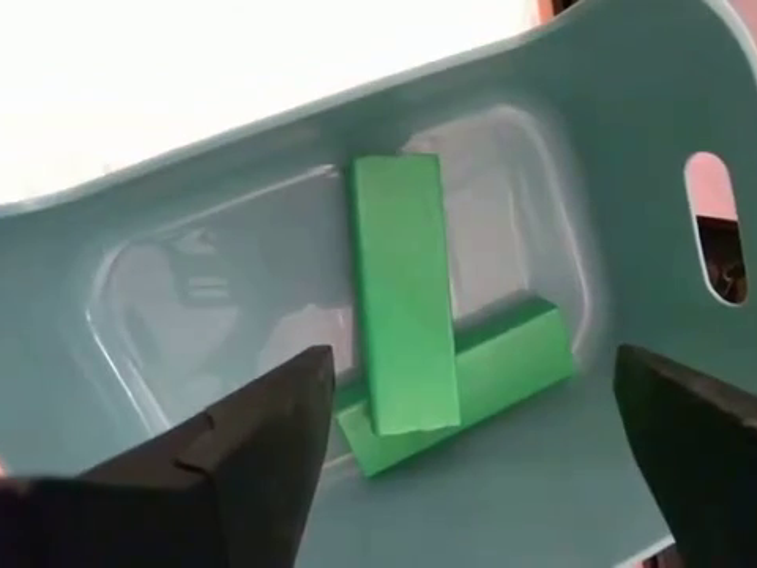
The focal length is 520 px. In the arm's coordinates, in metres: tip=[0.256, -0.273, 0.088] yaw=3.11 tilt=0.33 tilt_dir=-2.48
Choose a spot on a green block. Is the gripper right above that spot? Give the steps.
Green block: pixel (398, 213)
Spot straight below the gripper: (402, 313)
Gap right in the picture ~ 0.000 m
Gap up in the picture ~ 0.032 m
Picture right, in the arm's axes = (cos(yaw), sin(yaw)) = (cos(3.11), sin(3.11)) = (-1.000, 0.032)
Picture up, in the arm's axes = (-sin(yaw), cos(yaw)) = (-0.032, -1.000)
Move = gap right * picture right + gap up * picture up = 0.000 * (-1.000, 0.032) + 0.032 * (-0.032, -1.000) = (-0.001, -0.032) m
Target = tip + move = (0.256, -0.273) + (-0.001, -0.032) = (0.255, -0.305) m
Distance to move = sqrt((-0.001)**2 + (-0.032)**2) = 0.032 m
Lined up (within 0.02 m)? 0.032 >= 0.02, so no
